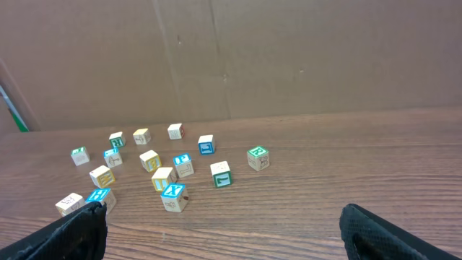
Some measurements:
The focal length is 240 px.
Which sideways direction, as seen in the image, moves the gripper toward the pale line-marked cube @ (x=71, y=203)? Left.
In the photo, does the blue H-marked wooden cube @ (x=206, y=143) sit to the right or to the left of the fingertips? Left.
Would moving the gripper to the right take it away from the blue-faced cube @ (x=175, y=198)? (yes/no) Yes.
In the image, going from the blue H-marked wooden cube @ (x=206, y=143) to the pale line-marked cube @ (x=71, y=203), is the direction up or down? Down.
